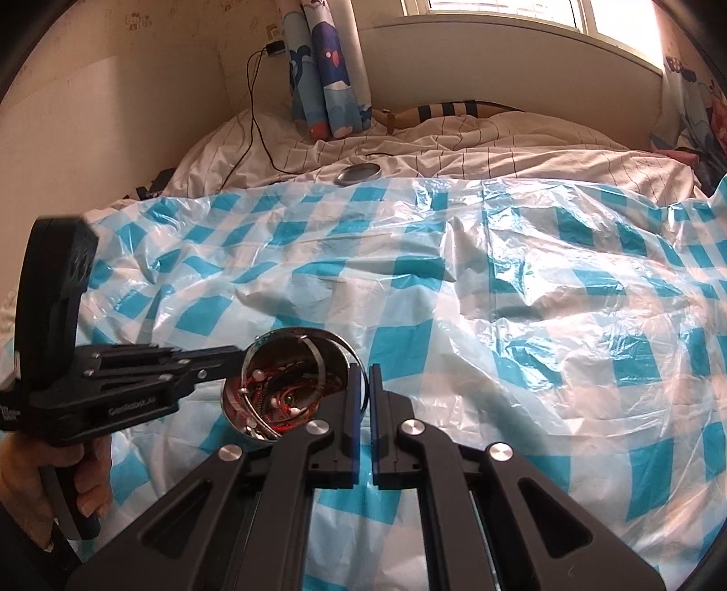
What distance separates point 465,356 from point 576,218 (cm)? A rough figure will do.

29 centimeters

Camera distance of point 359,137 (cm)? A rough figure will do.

66 centimeters

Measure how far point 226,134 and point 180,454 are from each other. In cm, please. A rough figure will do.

80 centimeters

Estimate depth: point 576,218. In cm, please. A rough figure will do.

30 centimeters

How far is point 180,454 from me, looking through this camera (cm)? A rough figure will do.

18 centimeters

